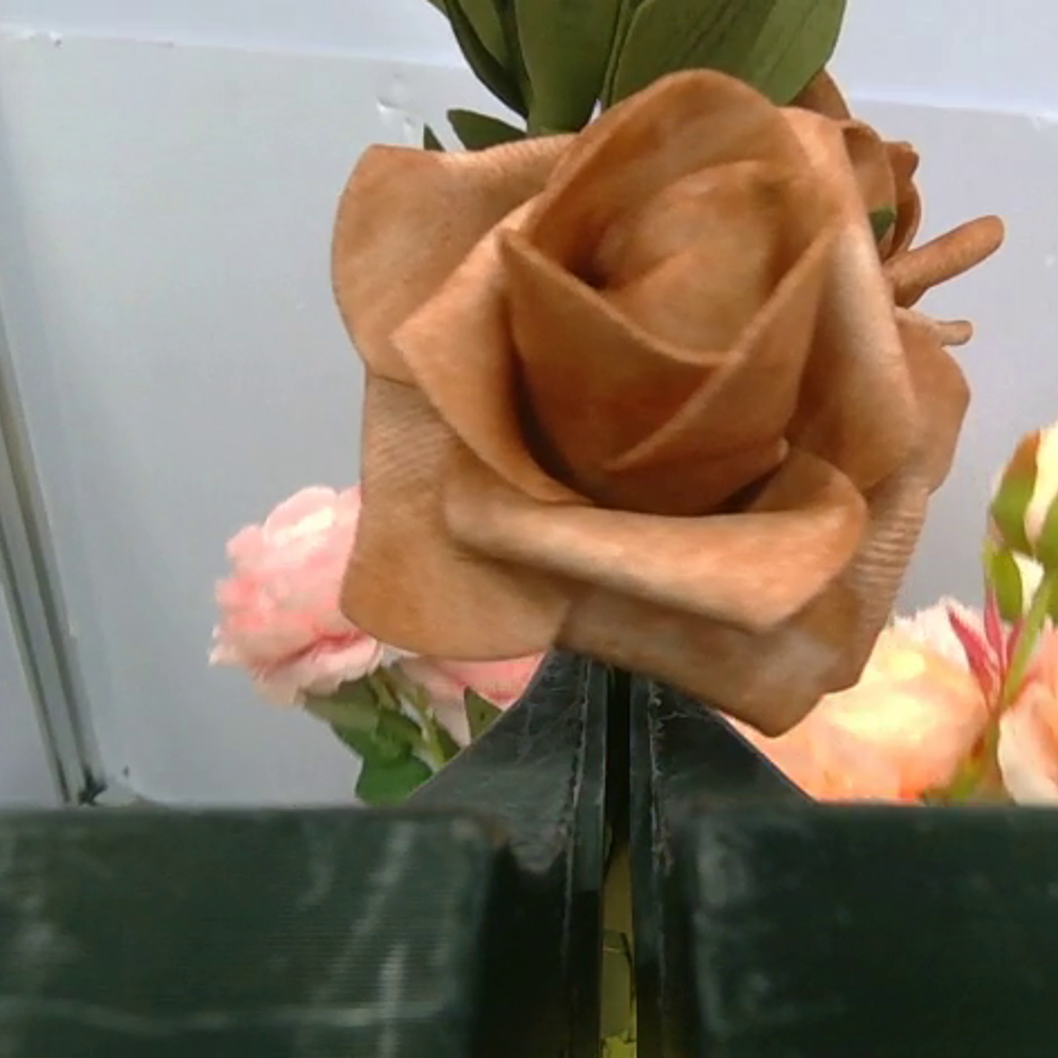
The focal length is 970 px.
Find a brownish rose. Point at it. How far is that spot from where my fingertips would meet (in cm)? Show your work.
Where the fingertips would meet: pixel (622, 650), depth ≈ 14.9 cm
Brownish rose: pixel (666, 402), depth ≈ 7.6 cm
Forward = object depth - fingertip depth = 7.6 - 14.9 = -7.3 cm
Right of the fingertips ≈ 0.5 cm
Down from the fingertips ≈ -2.8 cm
Straight-line distance = √(forward² + right² + down²) = √((-7.3)² + 0.5² + (-2.8)²) = 7.8 cm
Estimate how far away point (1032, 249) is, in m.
0.416
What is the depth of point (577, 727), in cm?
10.0
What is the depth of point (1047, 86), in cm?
39.3
